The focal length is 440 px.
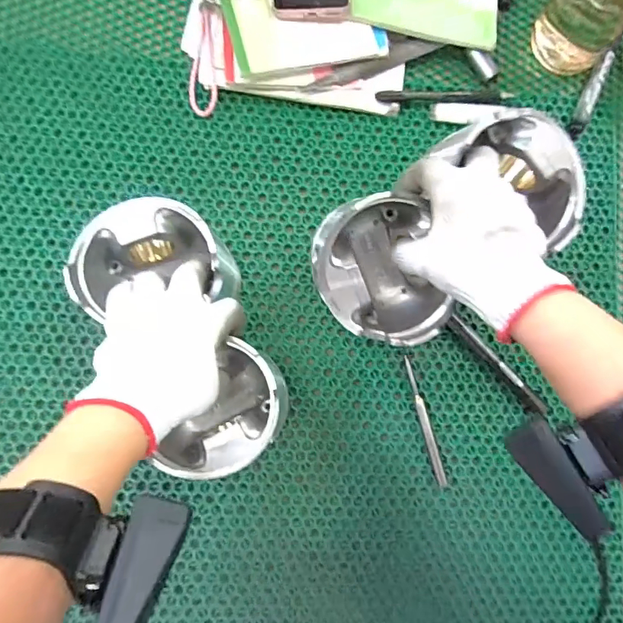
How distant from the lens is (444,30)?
1.490 feet

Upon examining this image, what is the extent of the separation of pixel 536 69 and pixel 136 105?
42.9cm

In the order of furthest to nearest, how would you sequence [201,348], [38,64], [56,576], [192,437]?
[38,64] > [192,437] > [201,348] > [56,576]

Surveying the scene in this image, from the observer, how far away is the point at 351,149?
47.1cm

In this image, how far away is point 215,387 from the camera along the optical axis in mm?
340

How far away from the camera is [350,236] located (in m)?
0.376

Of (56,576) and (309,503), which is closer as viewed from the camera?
(56,576)

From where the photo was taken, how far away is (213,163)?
1.561 ft

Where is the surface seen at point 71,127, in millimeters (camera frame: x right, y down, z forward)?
(-234, -181, 486)

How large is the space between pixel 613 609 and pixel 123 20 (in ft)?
2.558

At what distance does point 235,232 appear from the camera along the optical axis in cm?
46.6

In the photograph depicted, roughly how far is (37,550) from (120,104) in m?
0.424

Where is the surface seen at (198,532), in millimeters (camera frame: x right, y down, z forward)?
(-102, 209, 423)

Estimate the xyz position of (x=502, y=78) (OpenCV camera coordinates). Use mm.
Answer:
(214, -256, 476)

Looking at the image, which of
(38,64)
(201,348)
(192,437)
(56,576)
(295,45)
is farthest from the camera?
(38,64)

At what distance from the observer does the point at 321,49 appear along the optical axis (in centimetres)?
45.2

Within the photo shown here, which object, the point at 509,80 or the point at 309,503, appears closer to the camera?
the point at 309,503

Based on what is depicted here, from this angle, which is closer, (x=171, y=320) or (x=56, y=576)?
(x=56, y=576)

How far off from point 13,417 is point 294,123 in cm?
39.4

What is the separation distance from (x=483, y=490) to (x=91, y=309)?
38.7 cm

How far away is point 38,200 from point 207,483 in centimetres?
32.1

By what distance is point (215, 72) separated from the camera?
470 mm

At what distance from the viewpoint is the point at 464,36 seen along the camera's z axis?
45.3cm
